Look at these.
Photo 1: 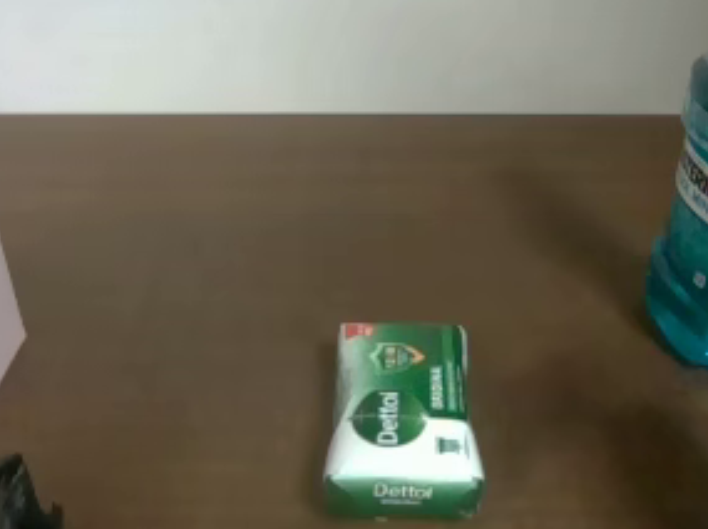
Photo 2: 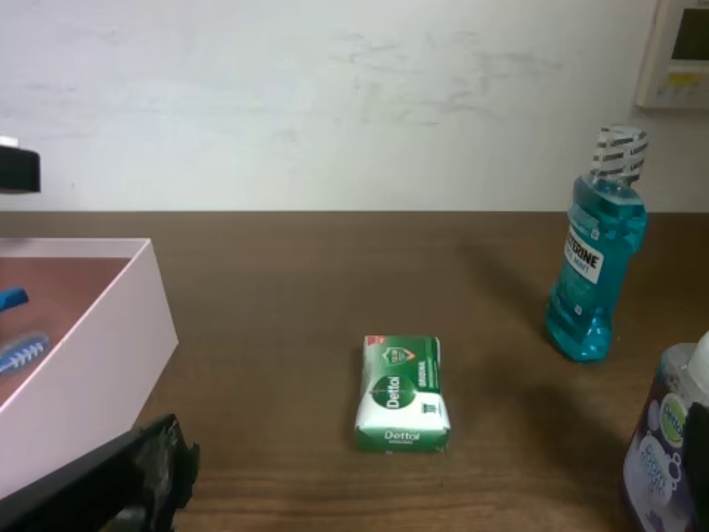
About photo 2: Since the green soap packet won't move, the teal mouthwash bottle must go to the left in the image to meet it.
